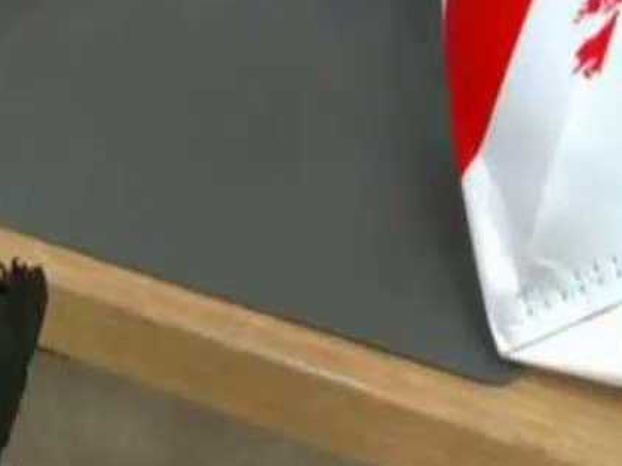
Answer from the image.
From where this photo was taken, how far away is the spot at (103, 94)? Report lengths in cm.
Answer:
27.0 cm.
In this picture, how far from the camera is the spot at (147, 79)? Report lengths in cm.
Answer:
28.3 cm.
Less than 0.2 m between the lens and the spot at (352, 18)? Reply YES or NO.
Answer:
NO.
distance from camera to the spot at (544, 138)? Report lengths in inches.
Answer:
7.6 in.
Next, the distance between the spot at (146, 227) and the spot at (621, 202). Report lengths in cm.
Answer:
13.8 cm.
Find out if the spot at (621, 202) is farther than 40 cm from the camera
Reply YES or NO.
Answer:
NO.
